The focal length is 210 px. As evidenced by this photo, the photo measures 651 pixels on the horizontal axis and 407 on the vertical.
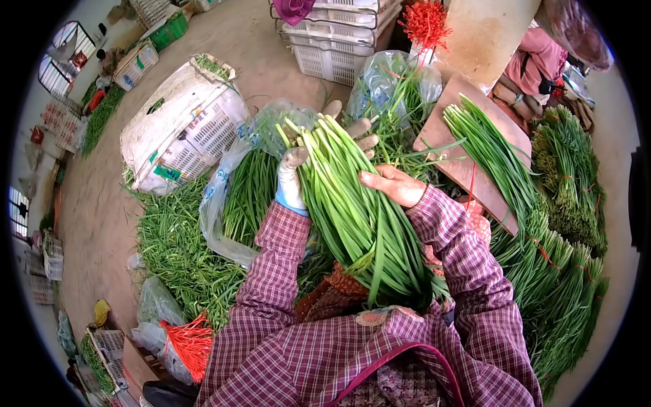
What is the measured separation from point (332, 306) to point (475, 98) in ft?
2.555

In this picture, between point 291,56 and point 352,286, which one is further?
point 291,56

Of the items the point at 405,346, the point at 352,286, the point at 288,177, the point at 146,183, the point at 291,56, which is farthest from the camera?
the point at 291,56

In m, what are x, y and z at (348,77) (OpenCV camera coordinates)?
(0.106, -0.615, 0.920)

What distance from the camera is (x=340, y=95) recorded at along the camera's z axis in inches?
38.47

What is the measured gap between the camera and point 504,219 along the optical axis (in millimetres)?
427

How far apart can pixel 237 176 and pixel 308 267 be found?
39.1cm

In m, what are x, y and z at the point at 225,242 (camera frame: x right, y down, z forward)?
(-0.359, 0.154, 0.662)

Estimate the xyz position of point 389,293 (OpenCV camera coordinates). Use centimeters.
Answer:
(11.4, 17.6, 34.7)

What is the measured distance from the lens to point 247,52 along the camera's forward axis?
3.720 feet

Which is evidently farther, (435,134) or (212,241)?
(212,241)

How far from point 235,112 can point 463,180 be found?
0.900 m

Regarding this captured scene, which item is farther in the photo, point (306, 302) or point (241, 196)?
point (241, 196)

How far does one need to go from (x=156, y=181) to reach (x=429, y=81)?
1132 mm

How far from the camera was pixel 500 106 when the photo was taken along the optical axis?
2.993 feet

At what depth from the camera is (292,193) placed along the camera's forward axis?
29.6 cm

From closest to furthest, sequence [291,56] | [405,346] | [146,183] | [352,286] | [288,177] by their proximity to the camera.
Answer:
[405,346] → [288,177] → [352,286] → [146,183] → [291,56]

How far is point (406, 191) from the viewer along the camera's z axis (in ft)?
0.904

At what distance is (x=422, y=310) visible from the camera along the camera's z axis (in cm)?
35.4

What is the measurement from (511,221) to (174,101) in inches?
48.77

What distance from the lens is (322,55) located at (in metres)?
0.829

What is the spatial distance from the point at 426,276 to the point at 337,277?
0.230 meters

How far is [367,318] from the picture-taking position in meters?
0.276
